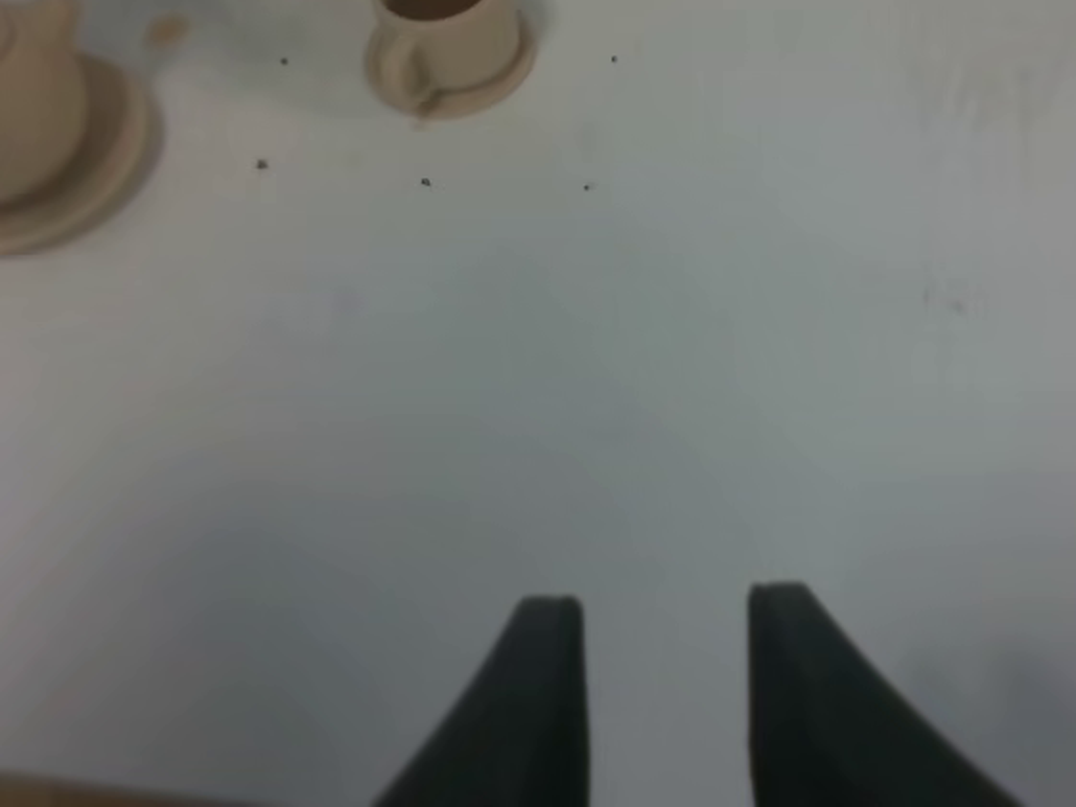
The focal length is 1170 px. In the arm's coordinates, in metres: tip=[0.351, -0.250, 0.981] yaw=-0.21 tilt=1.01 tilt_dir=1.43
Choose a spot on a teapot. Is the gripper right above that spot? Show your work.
Teapot: at (31, 89)
Going straight down, the gripper lands: below the picture
Gap right in the picture ≈ -0.237 m
Gap up in the picture ≈ 0.301 m
Picture right, in the arm's axes = (cos(yaw), sin(yaw)) = (cos(-0.21), sin(-0.21)) = (0.978, -0.208)
Picture up, in the arm's axes = (-sin(yaw), cos(yaw)) = (0.208, 0.978)
Move = gap right × picture right + gap up × picture up = -0.237 × (0.978, -0.208) + 0.301 × (0.208, 0.978) = (-0.169, 0.344) m
New position = tip + move = (0.351, -0.250) + (-0.169, 0.344) = (0.182, 0.094) m
Distance to move = √((-0.169)² + 0.344²) = 0.383 m
Lined up (within 0.02 m)? 0.383 ≥ 0.02, so no
